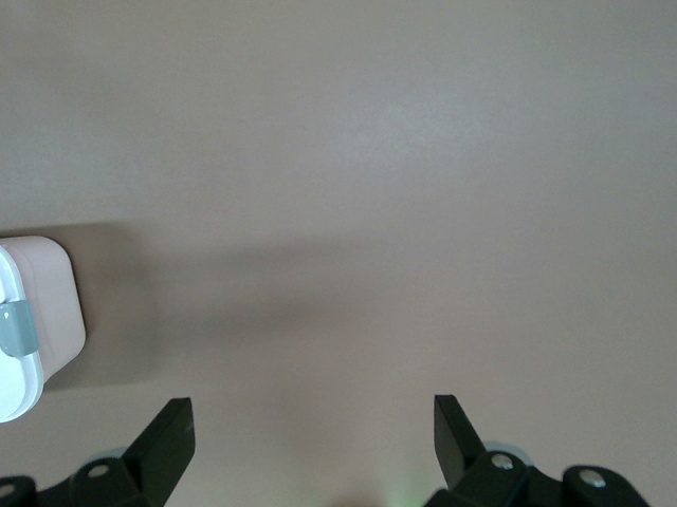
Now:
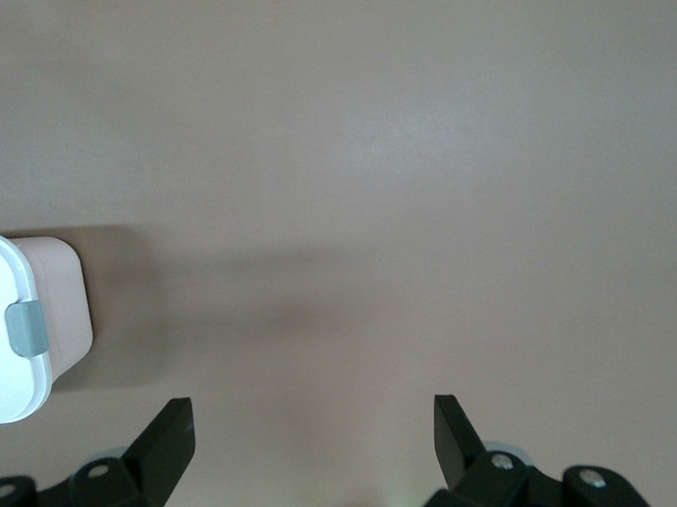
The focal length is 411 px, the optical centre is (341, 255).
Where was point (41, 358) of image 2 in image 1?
[32, 358]
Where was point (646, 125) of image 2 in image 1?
[637, 108]
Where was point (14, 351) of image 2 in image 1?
[3, 351]
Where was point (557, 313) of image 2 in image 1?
[551, 299]
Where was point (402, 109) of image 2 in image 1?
[390, 98]
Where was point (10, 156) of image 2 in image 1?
out of view
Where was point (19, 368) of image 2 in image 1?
[9, 367]
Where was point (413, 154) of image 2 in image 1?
[401, 143]
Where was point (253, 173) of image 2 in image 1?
[241, 167]
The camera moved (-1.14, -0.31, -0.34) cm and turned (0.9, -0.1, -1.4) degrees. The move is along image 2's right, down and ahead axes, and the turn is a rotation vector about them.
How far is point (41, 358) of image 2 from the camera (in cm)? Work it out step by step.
Match in image 1: (32, 358)
Lens distortion: small
With the camera's turn undone = (32, 358) rotated by (-0.9, 0.1, 1.4) degrees = (29, 357)
Parallax in x = 29 − 41 = -12 px
Pixels from centre = 29 − 341 = -312 px
Depth = (focal length × move right − pixels from centre × move ahead) / parallax = (411 × (-1.14) − (-312) × (-0.34)) / (-12) = (-468.54 − 106.08) / (-12) = -574.62 / (-12) = 47.9 cm
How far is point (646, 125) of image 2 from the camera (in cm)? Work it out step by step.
Match in image 1: (637, 108)
Lens distortion: small
With the camera's turn undone = (637, 108) rotated by (-0.9, 0.1, 1.4) degrees = (640, 122)
Parallax in x = 640 − 646 = -6 px, too small to triangulate
Estimated depth ≈ 56.6 cm
